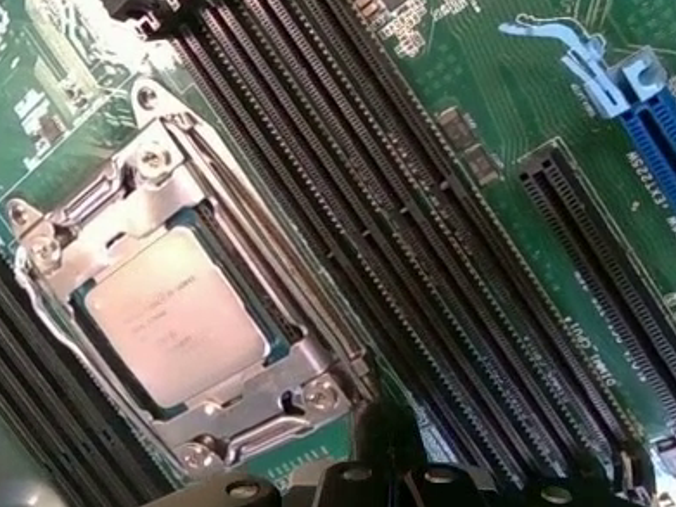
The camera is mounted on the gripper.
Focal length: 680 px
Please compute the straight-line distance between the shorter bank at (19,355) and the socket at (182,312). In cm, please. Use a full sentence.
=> The real-world distance between the shorter bank at (19,355) and the socket at (182,312) is approximately 6.6 centimetres.
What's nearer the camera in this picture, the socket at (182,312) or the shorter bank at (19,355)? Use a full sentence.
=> Between the socket at (182,312) and the shorter bank at (19,355), the lens is nearest to the socket.
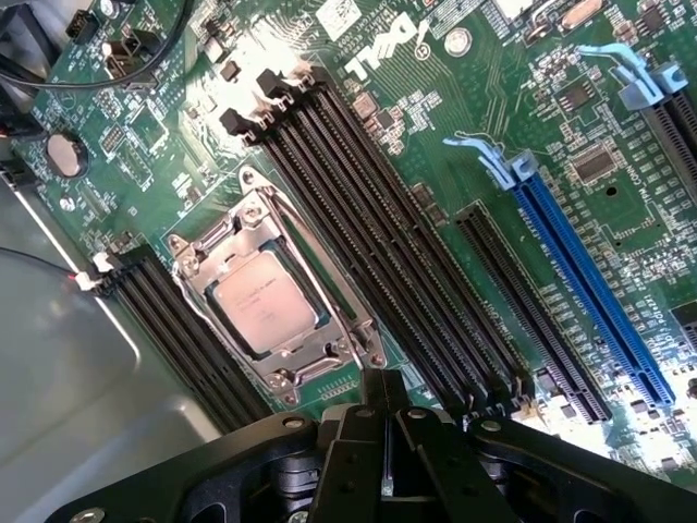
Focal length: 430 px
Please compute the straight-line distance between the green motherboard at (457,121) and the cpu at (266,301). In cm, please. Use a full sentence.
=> The real-world distance between the green motherboard at (457,121) and the cpu at (266,301) is approximately 10.7 centimetres.
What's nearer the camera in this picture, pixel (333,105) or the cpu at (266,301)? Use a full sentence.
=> Between pixel (333,105) and the cpu at (266,301), the lens is nearest to pixel (333,105).
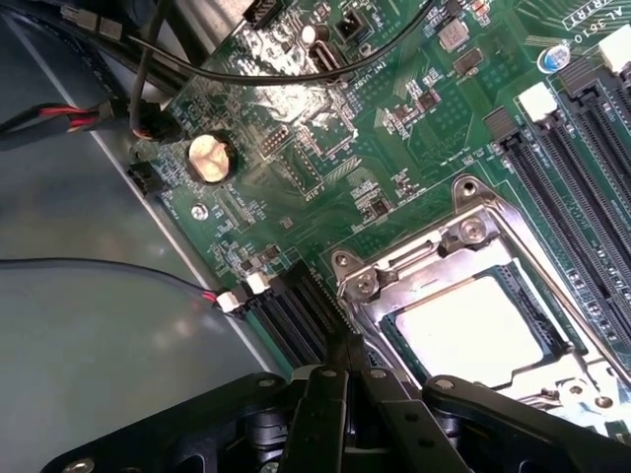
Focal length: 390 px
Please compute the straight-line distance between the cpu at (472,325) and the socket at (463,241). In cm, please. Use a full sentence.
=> The real-world distance between the cpu at (472,325) and the socket at (463,241) is approximately 3.2 centimetres.
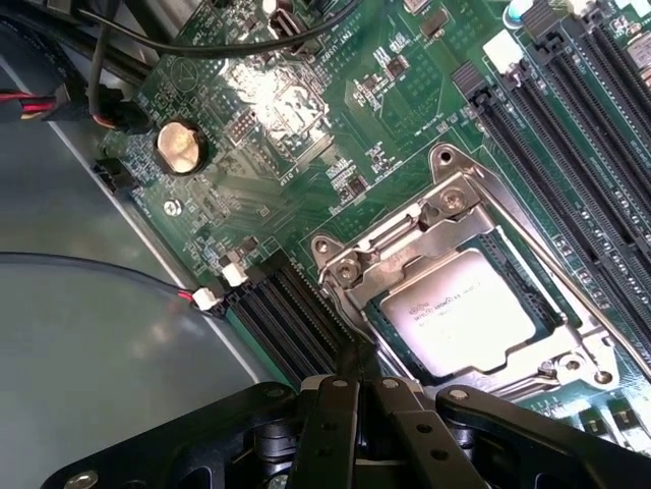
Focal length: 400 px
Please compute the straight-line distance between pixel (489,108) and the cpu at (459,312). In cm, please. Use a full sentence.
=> The real-world distance between pixel (489,108) and the cpu at (459,312) is approximately 6.8 centimetres.
